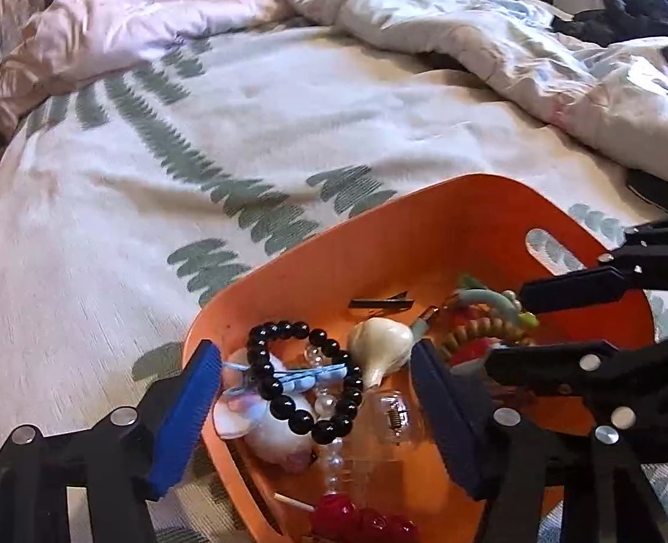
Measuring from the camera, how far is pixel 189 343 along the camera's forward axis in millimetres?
140

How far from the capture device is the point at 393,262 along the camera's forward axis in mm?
210

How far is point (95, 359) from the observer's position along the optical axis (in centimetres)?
18.6

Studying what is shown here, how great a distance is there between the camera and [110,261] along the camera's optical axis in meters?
0.24

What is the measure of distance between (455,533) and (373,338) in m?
0.11

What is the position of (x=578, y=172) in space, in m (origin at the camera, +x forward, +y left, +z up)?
(0.313, -0.258, 0.098)

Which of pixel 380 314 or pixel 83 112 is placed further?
pixel 83 112

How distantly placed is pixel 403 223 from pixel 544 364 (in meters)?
0.11

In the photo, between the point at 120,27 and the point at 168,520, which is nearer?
the point at 168,520

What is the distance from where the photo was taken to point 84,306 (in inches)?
8.30

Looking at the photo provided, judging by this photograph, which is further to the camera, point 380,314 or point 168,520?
point 380,314

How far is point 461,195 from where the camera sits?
0.666 ft

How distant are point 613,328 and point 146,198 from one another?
1.176ft

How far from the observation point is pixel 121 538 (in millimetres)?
40

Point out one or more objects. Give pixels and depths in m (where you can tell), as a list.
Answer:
- black bead bracelet [307,382]
- clear bead strand [335,462]
- white plush charm [248,414]: 0.137 m

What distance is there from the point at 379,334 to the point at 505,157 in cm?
26.2

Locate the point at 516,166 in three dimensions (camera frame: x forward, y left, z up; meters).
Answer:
(0.320, -0.182, 0.100)

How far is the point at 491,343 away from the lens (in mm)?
156
